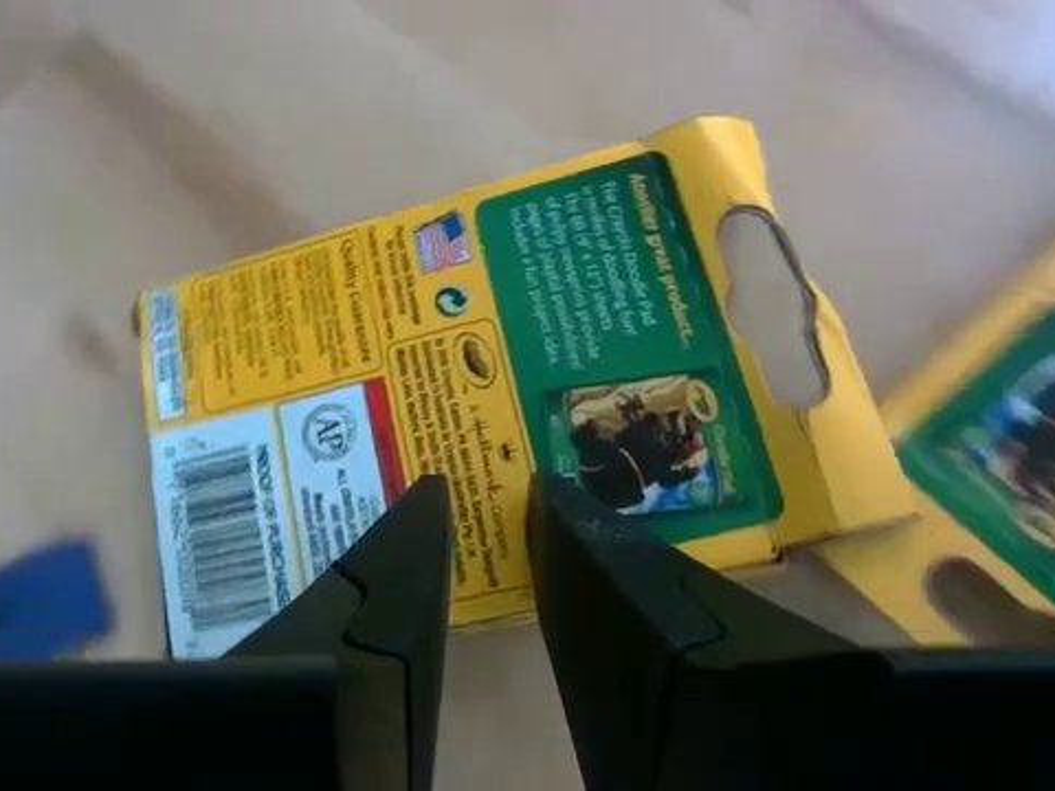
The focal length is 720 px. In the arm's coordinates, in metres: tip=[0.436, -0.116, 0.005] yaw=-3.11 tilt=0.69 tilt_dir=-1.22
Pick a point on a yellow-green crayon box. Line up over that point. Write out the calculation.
Yellow-green crayon box: at (460, 385)
Where the gripper would land: (501, 511)
Error right in the picture ≈ -0.005 m
Error up in the picture ≈ 0.019 m
Picture right, in the arm's axes = (cos(yaw), sin(yaw)) = (cos(-3.11), sin(-3.11)) = (-1.000, -0.032)
Picture up, in the arm's axes = (-sin(yaw), cos(yaw)) = (0.032, -1.000)
Move = error right × picture right + error up × picture up = -0.005 × (-1.000, -0.032) + 0.019 × (0.032, -1.000) = (0.006, -0.019) m
New position = tip + move = (0.436, -0.116) + (0.006, -0.019) = (0.442, -0.135) m
Distance to move = √(0.006² + (-0.019)²) = 0.01992 m
Already lined up (within 0.02 m)? 0.01992 < 0.02, so yes
